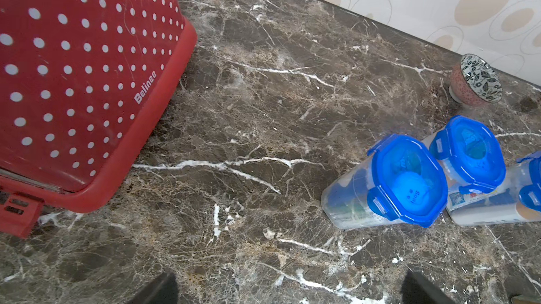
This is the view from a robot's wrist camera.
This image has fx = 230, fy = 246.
The gripper must shift which way to line up with the toiletry kits at <349, 200>, left or right?
Right.
How far off is the toiletry kits at <349, 200> from whoever took this picture? Answer in millimetres.
Approx. 273 millimeters.
